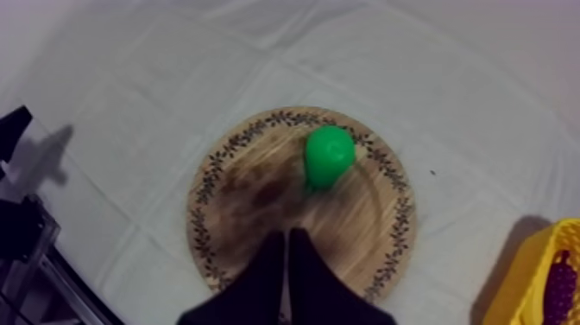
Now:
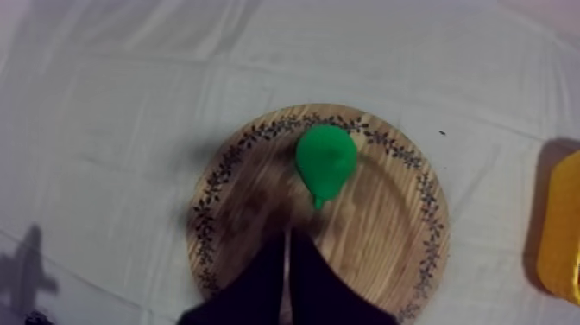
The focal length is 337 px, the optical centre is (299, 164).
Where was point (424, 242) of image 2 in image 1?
[386, 254]
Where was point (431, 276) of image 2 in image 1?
[383, 286]
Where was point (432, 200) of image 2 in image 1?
[405, 222]
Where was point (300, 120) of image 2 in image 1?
[320, 120]
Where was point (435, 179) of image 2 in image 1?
[413, 205]
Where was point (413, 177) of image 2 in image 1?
[395, 197]
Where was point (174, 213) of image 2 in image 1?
[192, 155]
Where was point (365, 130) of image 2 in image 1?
[369, 146]
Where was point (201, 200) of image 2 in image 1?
[218, 152]
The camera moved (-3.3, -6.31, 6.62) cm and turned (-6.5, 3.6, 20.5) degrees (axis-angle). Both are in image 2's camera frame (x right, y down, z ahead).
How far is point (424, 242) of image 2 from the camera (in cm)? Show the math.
Match in image 1: (386, 254)
Lens distortion: too large to triangulate
Depth ≈ 36.4 cm
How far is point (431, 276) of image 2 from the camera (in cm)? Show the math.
Match in image 1: (383, 286)
Lens distortion: too large to triangulate
Depth ≈ 35.4 cm
